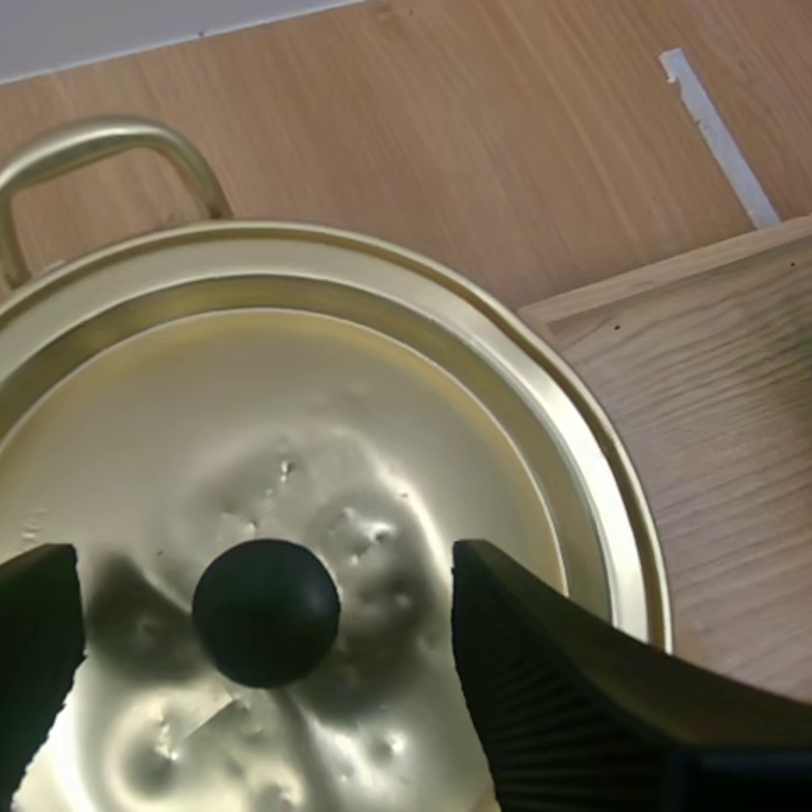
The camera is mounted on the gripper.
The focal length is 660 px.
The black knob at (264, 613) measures 2.4 cm across.
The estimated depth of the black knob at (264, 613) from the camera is 10.6 cm.
